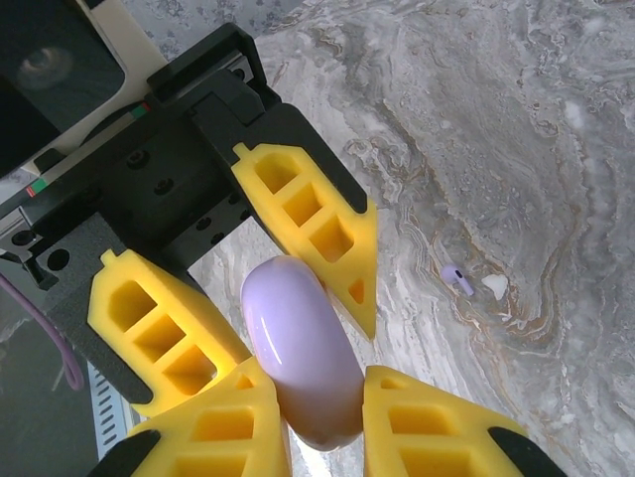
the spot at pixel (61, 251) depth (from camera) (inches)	5
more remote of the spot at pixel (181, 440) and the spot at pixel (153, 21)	spot at pixel (153, 21)
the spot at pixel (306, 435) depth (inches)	3
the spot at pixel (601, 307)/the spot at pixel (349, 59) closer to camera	spot at pixel (601, 307)
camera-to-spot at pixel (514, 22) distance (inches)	17
